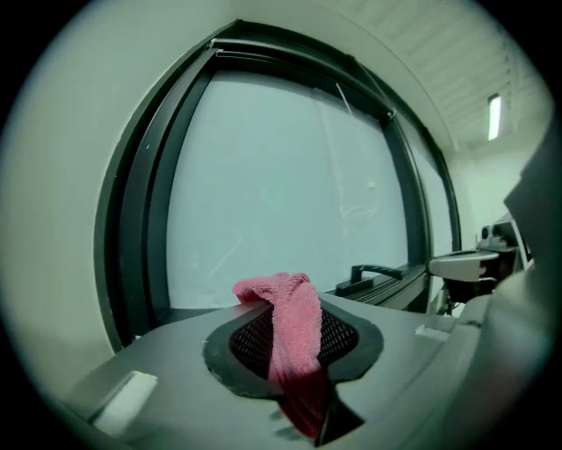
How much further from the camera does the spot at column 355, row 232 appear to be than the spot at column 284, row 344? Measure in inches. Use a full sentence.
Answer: Measured from the camera, the spot at column 355, row 232 sits behind the spot at column 284, row 344 by 11.1 in.
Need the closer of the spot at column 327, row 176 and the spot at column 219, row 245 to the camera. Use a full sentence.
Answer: Comparing the spot at column 327, row 176 with the spot at column 219, row 245, the nearer to the camera is the spot at column 219, row 245.
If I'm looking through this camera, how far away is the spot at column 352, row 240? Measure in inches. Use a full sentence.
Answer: The spot at column 352, row 240 appears at a camera distance of 13.3 in.
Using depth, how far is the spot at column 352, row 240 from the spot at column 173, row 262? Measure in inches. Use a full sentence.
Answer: The vector from the spot at column 352, row 240 to the spot at column 173, row 262 has a length of 16.4 in.
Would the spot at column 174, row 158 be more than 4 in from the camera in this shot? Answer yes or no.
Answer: Yes.
